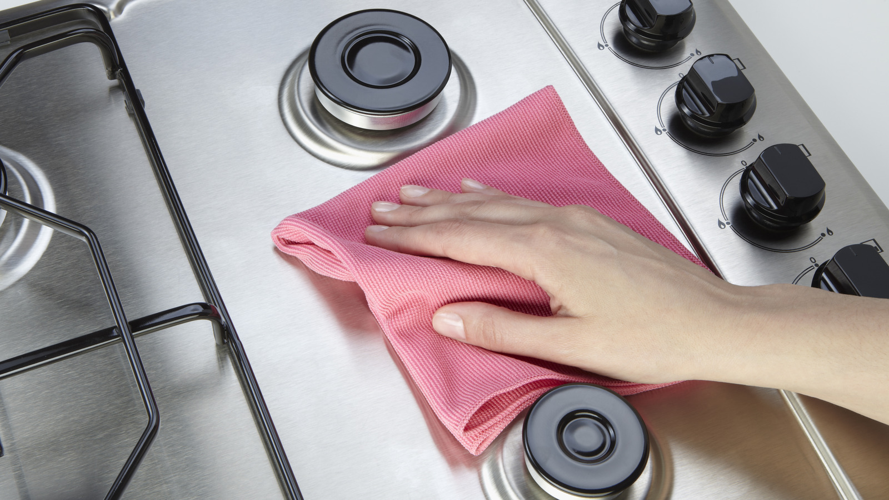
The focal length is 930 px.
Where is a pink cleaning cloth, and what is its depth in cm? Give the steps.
Pixel: (439, 282)
Edge pixels: (407, 367), (560, 100)
Size in the image = √((560 - 407)² + (367 - 100)²) = 308 px
Actual size ≈ 13.7 cm
Depth = focal length × actual size / size in the image = 930 × 13.7 / 308 = 41.4 cm
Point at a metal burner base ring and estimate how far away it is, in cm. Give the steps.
Pixel: (365, 140)
Edge pixels: (284, 123), (470, 119)
Size in the image = √((470 - 284)² + (123 - 119)²) = 186 px
Actual size ≈ 9.5 cm
Depth = focal length × actual size / size in the image = 930 × 9.5 / 186 = 47.5 cm
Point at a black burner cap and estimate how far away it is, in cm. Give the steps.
Pixel: (380, 62)
Edge pixels: (309, 59), (449, 64)
Size in the image = √((449 - 309)² + (64 - 59)²) = 140 px
Actual size ≈ 7.1 cm
Depth = focal length × actual size / size in the image = 930 × 7.1 / 140 = 47.2 cm
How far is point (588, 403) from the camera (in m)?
0.385
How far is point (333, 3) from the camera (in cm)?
50.5
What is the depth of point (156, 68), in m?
0.475
